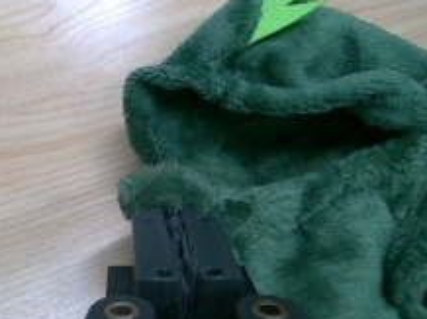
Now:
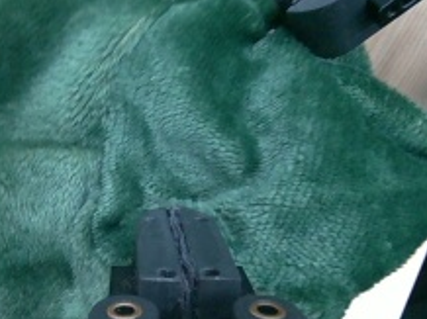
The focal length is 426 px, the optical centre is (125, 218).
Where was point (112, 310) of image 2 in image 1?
on the gripper
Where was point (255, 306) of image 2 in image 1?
on the gripper
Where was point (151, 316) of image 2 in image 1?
on the gripper
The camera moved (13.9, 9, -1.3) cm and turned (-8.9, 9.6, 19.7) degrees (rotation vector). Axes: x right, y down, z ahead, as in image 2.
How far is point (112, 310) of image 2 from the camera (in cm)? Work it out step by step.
Match in image 1: it moves with the camera, so can't triangulate
Depth by eye ≈ 7.0 cm
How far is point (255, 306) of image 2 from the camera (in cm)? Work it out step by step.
Match in image 1: it moves with the camera, so can't triangulate
Depth by eye ≈ 6.9 cm
